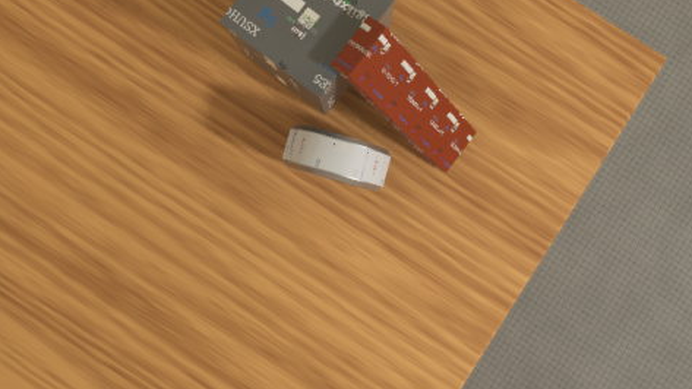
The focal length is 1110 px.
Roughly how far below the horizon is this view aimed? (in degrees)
Around 89°.

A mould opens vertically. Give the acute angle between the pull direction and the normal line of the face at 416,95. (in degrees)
Around 60°.

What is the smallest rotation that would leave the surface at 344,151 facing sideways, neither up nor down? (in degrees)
Around 82°.

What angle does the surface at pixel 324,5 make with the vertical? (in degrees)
Around 90°.

